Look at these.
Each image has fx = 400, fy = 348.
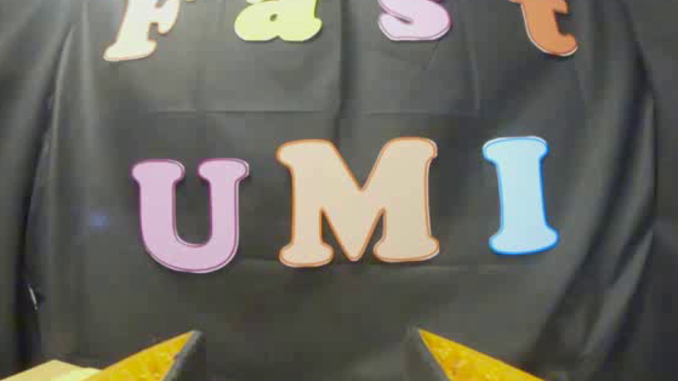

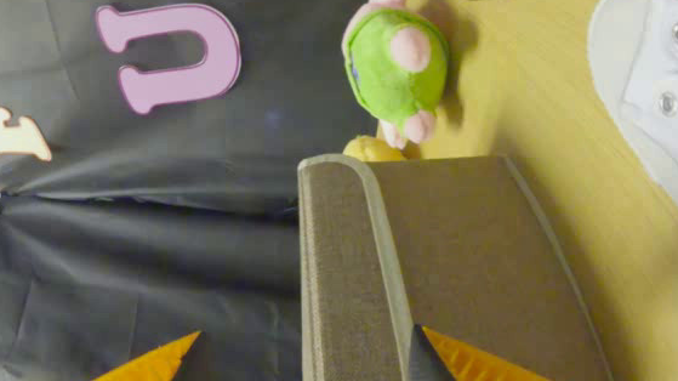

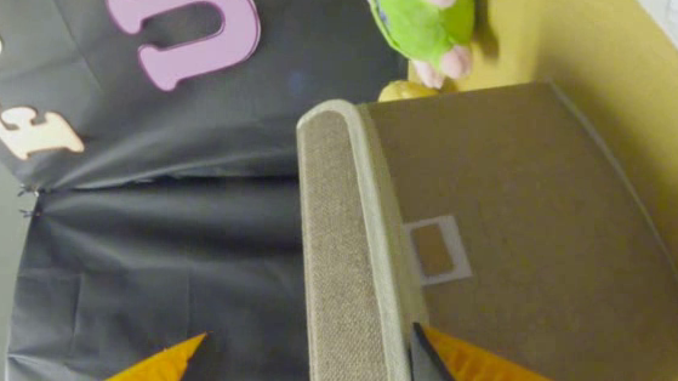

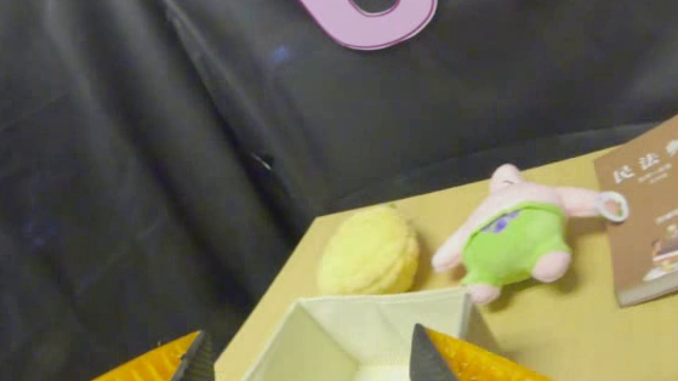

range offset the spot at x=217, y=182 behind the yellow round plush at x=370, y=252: 412 millimeters.
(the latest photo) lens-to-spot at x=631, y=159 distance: 454 millimeters.
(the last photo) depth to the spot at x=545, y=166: 628 millimeters.
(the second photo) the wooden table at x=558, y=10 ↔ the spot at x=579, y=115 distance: 85 millimeters.
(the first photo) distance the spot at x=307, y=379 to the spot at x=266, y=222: 460 millimeters.
